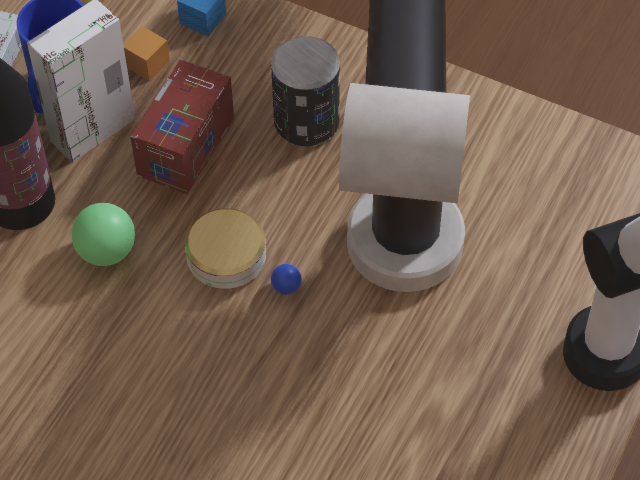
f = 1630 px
Operator: Which is nearer to us in this shot, the point at (320, 1) or the can @ (306, 91)?
Robot: can @ (306, 91)
Operator: Range to the block @ (146, 53)? Use m. Digits only.
Robot: 1.86
Operator: Depth ordering question: the ball @ (286, 279) in front of the point at (385, 95) relative to the camera? Answer yes or no.
Robot: no
Operator: the point at (251, 259) further than 0.8 m from cam
Answer yes or no.
Robot: yes
Operator: camera to the point at (429, 251) distance pls
Use m. Digits only.
Robot: 1.71
Operator: Give me the depth of the point at (20, 195). Use m. Digits only.
Robot: 1.72
Operator: How far is the point at (97, 290) from where the picture was taken? Use m. Digits only.
Robot: 1.72
Operator: Where along the depth axis is the point at (178, 83), counting from the camera? Use m. Digits only.
Robot: 1.78
